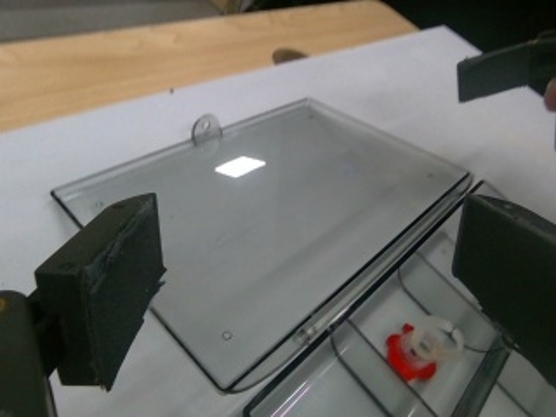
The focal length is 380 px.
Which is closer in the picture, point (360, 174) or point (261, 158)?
point (261, 158)

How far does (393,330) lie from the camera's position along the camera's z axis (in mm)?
186

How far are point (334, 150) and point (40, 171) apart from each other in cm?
17.4

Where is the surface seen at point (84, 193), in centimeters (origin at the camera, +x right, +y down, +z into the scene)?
(-9.3, -0.7, 17.8)

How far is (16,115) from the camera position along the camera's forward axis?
22.0 cm

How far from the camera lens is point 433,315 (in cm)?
19.9

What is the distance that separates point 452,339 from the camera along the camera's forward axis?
186mm

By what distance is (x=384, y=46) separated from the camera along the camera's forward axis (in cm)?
38.6

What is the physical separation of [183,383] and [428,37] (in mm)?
446

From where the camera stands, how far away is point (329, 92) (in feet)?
0.989

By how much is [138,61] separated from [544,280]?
0.956 ft

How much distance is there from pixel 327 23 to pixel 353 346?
36.8 cm

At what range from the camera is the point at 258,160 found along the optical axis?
22.9cm

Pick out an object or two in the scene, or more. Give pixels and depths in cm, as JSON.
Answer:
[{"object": "lid", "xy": [275, 209], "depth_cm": 21.1}]

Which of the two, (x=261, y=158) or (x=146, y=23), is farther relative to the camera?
(x=146, y=23)

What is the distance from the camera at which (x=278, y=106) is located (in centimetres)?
27.0

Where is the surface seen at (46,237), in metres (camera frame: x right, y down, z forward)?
(-0.100, 0.012, 0.160)

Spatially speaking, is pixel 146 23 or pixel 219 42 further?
pixel 146 23
